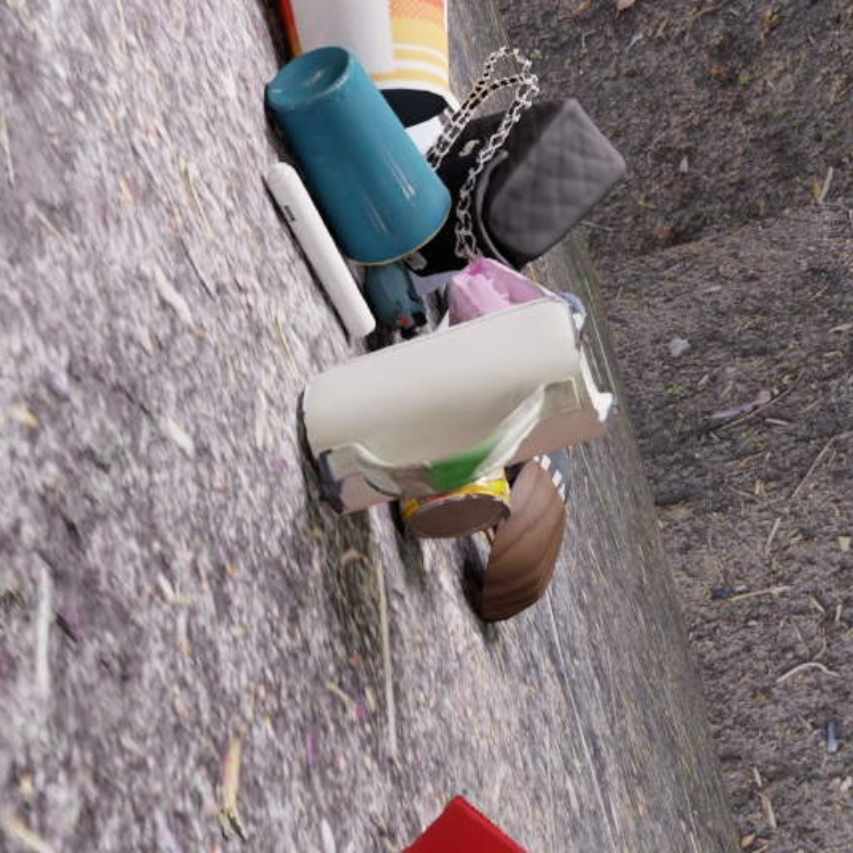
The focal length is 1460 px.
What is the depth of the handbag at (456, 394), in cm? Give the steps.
Edge pixels: (307, 452), (590, 359)
Real size across the view ≈ 14.7 cm
Apparent size = √((590 - 307)² + (452 - 359)²) = 298 px
Depth = focal length × real size / apparent size = 1460 × 14.7 / 298 = 72.0 cm
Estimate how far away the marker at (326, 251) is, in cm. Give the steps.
Edge pixels: (273, 163), (367, 336)
Real size across the view ≈ 11.4 cm
Apparent size = √((367 - 273)² + (336 - 163)²) = 197 px
Depth = focal length × real size / apparent size = 1460 × 11.4 / 197 = 84.5 cm
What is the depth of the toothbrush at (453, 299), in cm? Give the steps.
Edge pixels: (458, 271), (458, 324)
Real size across the view ≈ 3.8 cm
Apparent size = 324 - 271 = 53 px
Depth = focal length × real size / apparent size = 1460 × 3.8 / 53 = 104.7 cm
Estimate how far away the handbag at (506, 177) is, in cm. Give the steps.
Edge pixels: (572, 99), (416, 270)
Real size across the view ≈ 15.4 cm
Apparent size = √((572 - 416)² + (270 - 99)²) = 231 px
Depth = focal length × real size / apparent size = 1460 × 15.4 / 231 = 97.3 cm
